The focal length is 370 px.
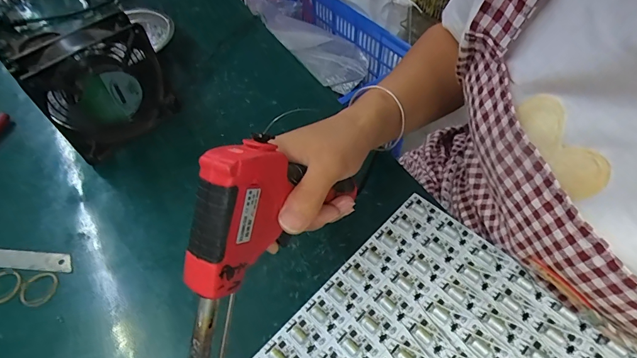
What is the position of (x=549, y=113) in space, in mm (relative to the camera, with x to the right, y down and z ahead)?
(132, -37, 214)

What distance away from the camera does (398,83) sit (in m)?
0.342

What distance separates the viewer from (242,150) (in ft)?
0.698

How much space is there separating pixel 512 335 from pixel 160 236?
31.6 cm

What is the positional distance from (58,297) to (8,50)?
0.400 m

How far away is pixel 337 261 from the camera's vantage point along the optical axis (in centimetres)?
33.8

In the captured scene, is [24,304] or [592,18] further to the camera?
[24,304]

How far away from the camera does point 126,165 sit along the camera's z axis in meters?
0.416

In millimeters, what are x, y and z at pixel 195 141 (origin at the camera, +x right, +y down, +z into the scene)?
(-145, -44, 438)

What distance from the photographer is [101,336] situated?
0.307 metres

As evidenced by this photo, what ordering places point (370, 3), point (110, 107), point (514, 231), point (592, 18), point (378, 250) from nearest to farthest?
point (592, 18) < point (514, 231) < point (378, 250) < point (110, 107) < point (370, 3)

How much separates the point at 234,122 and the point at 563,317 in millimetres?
366

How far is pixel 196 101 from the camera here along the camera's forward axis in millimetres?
472

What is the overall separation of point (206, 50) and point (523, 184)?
0.450m

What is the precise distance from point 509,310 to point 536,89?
0.180 m

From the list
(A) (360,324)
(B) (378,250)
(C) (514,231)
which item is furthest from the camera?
(B) (378,250)

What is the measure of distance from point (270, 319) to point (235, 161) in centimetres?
16.9

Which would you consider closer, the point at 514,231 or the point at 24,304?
the point at 514,231

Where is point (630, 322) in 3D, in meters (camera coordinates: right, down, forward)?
(0.165, 0.076, 0.200)

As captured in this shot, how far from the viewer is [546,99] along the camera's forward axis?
0.702ft

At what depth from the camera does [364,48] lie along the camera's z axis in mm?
1144

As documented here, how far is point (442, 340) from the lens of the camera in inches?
11.52

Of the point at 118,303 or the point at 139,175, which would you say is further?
the point at 139,175
